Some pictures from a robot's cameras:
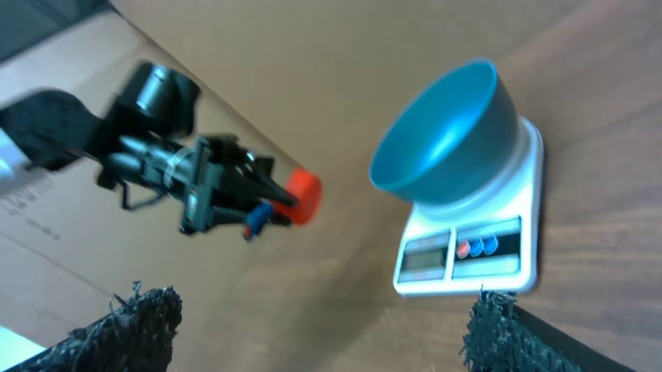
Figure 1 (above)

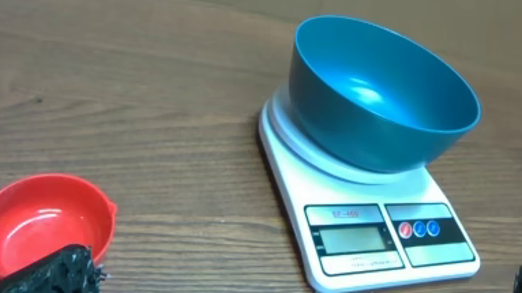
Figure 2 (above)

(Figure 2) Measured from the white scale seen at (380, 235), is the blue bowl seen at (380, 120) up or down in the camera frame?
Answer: up
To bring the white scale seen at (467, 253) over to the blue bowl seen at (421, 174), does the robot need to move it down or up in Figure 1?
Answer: up
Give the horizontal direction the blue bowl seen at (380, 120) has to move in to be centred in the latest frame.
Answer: left
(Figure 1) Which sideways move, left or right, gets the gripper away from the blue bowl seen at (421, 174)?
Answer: left
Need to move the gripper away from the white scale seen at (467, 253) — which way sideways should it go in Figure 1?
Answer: left
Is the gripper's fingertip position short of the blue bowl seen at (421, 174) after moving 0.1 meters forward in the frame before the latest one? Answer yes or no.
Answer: yes
